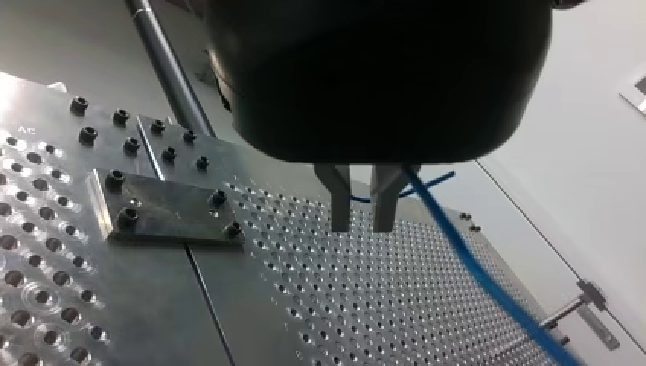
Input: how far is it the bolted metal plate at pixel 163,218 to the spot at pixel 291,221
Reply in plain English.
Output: I'd say 14.2 centimeters.
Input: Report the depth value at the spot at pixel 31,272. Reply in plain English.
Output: The spot at pixel 31,272 sits about 21.2 centimeters away.
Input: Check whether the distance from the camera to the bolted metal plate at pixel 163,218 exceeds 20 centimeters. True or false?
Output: True
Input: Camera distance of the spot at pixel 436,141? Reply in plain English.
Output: 8.6 centimeters or so.
